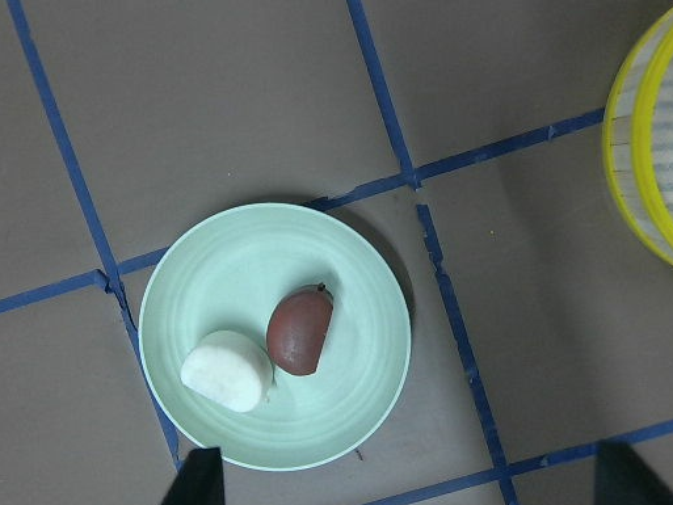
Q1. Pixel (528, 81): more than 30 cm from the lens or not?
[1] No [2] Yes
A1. 2

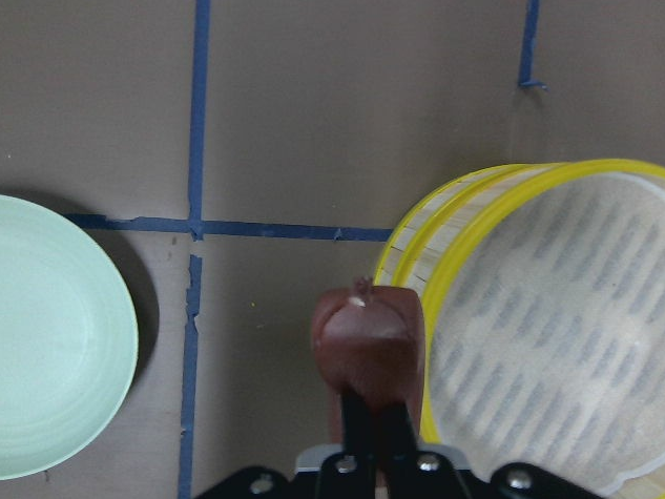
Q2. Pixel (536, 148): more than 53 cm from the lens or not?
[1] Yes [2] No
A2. 2

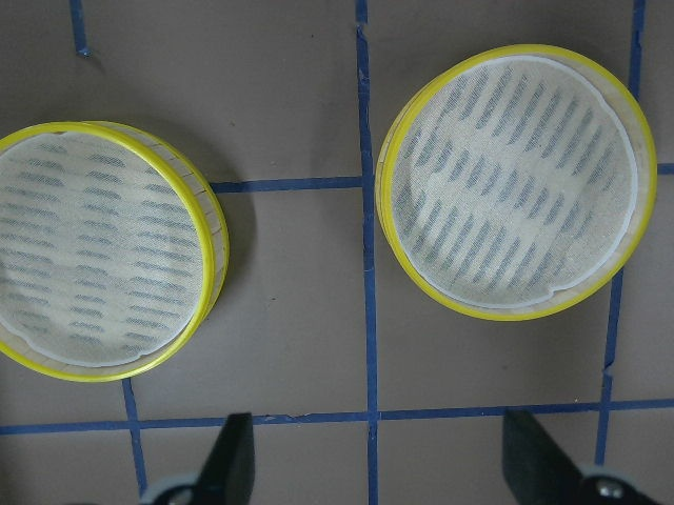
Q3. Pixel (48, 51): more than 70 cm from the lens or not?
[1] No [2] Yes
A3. 1

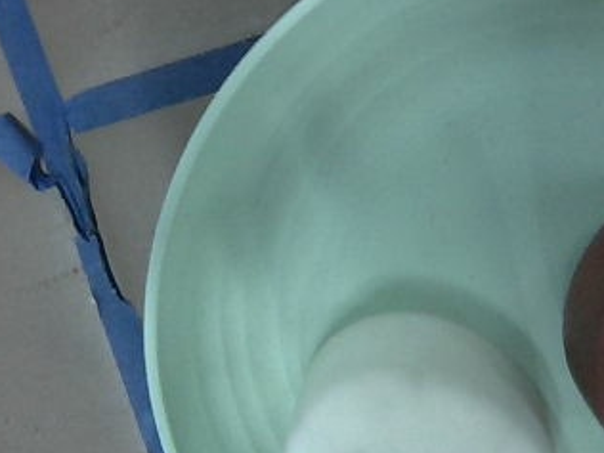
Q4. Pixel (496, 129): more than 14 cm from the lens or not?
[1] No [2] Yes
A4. 2

